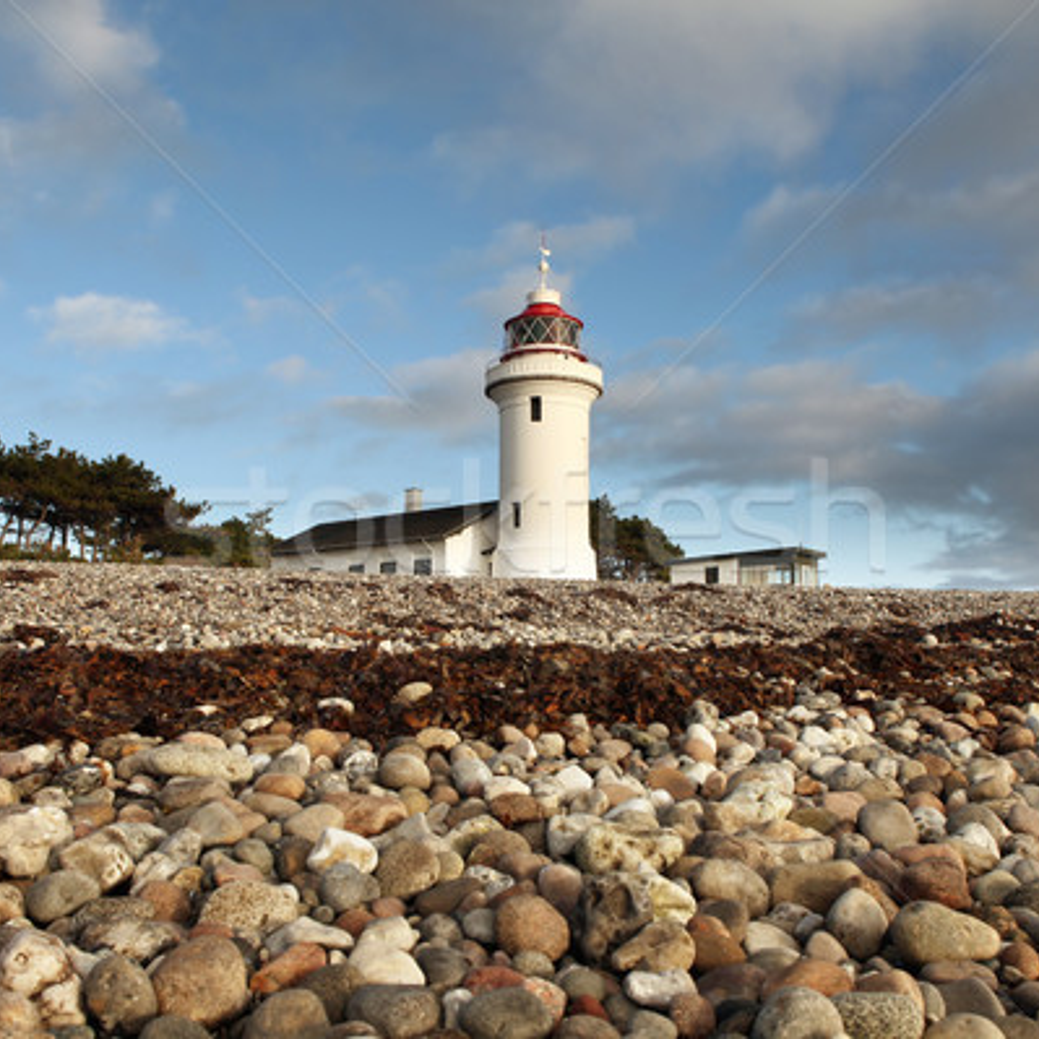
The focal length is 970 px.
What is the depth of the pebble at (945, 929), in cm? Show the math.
Edge pixels: (891, 944), (1001, 938)
Actual size ~ 30.4 cm
Size in pixels = sqrt((1001 - 891)**2 + (944 - 938)**2) = 110 px
Distance from the camera = focal length * actual size / size in pixels = 970 * 30.4 / 110 = 268.1 cm
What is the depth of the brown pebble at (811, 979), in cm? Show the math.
Edge pixels: (769, 983), (853, 988)
Actual size ~ 21.0 cm
Size in pixels = sqrt((853 - 769)**2 + (988 - 983)**2) = 84 px
Distance from the camera = focal length * actual size / size in pixels = 970 * 21.0 / 84 = 242.5 cm
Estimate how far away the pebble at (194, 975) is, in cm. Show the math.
Edge pixels: (150, 978), (249, 978)
Actual size ~ 23.5 cm
Size in pixels = 249 - 150 = 99 px
Distance from the camera = focal length * actual size / size in pixels = 970 * 23.5 / 99 = 230.3 cm
